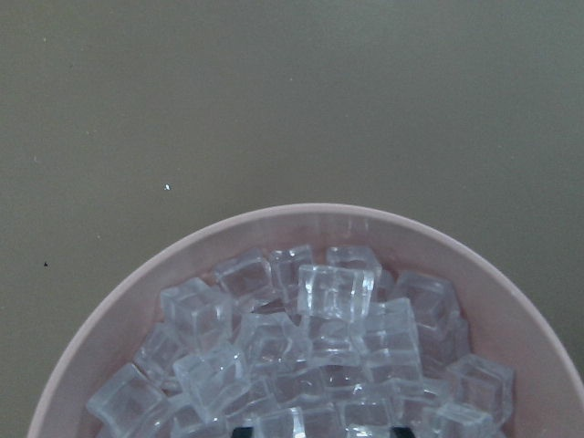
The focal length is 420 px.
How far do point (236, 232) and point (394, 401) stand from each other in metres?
0.099

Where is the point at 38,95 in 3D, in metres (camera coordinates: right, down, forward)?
(-0.154, -0.077, 0.257)

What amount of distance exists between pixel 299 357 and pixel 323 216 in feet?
0.214

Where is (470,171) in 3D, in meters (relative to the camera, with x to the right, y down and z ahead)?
(0.110, -0.031, 0.264)

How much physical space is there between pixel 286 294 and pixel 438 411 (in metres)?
0.077

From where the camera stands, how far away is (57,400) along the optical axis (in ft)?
0.471

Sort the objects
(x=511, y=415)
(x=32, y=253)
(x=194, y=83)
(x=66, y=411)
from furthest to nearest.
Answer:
(x=194, y=83)
(x=32, y=253)
(x=511, y=415)
(x=66, y=411)

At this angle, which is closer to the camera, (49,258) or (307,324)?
(307,324)

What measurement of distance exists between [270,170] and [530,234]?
0.536 feet

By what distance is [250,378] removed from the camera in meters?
0.178

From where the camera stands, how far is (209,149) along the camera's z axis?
25.7 centimetres

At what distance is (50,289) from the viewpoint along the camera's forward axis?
0.238 m

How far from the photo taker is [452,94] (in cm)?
27.2

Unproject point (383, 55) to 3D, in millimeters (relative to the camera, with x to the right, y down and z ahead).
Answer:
(59, -107, 274)

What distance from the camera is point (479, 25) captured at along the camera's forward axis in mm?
282

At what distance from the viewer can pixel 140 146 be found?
0.836 feet

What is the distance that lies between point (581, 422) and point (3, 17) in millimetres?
374

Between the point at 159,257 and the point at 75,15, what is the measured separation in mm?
204

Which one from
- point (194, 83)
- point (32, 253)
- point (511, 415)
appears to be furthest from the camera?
point (194, 83)

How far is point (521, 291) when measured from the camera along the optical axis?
0.248 metres

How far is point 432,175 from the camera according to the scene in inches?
10.31

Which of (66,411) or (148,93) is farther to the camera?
(148,93)

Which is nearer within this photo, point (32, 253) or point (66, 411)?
point (66, 411)
